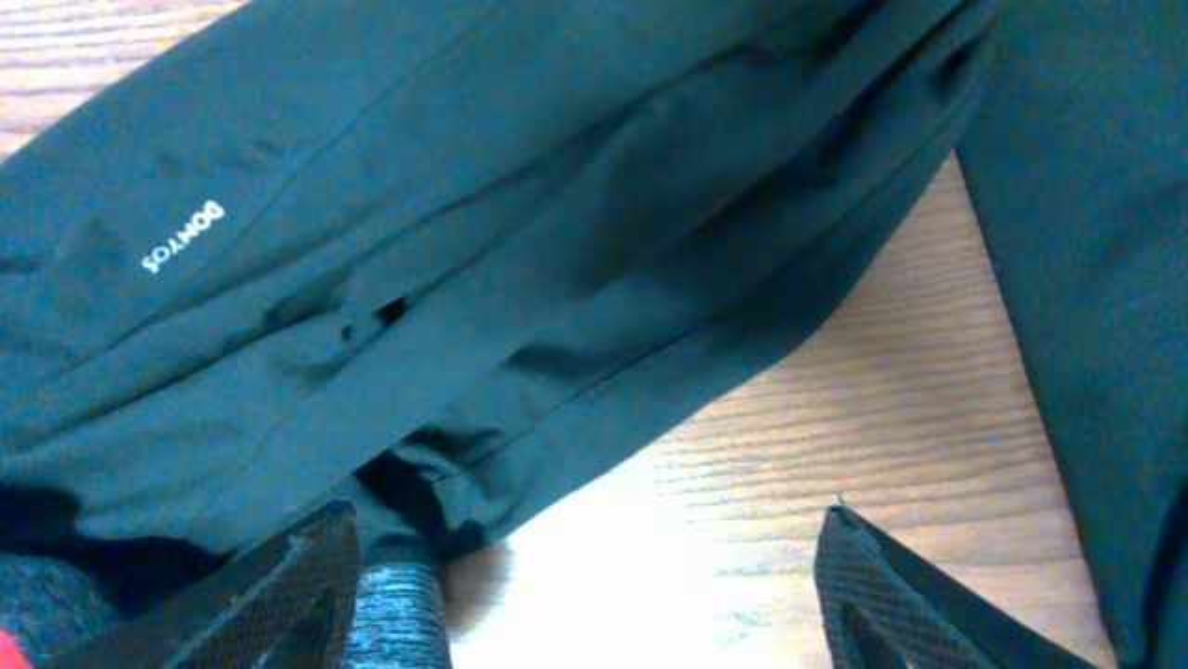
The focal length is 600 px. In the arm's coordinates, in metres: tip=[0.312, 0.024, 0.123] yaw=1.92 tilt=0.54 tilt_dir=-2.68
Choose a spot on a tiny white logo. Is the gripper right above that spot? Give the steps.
Tiny white logo: at (212, 212)
Going straight down, the gripper lands at: (614, 462)
Offset right in the picture ≈ -0.160 m
Offset up in the picture ≈ 0.096 m
Picture right, in the arm's axes = (cos(yaw), sin(yaw)) = (cos(1.92), sin(1.92)) = (-0.342, 0.940)
Picture up, in the arm's axes = (-sin(yaw), cos(yaw)) = (-0.940, -0.342)
Move = offset right * picture right + offset up * picture up = -0.160 * (-0.342, 0.940) + 0.096 * (-0.940, -0.342) = (-0.036, -0.183) m
Target = tip + move = (0.312, 0.024) + (-0.036, -0.183) = (0.276, -0.159) m
Length of the move = sqrt((-0.036)^2 + (-0.183)^2) = 0.187 m
Lined up (within 0.02 m)? 0.187 >= 0.02, so no
